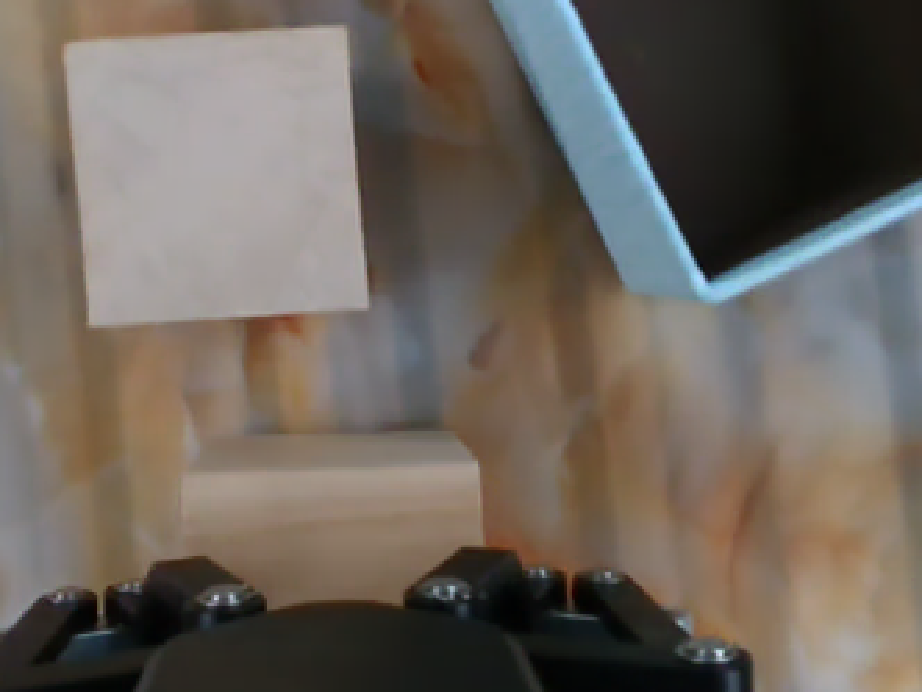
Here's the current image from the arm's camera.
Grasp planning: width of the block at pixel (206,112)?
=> 2.2 inches
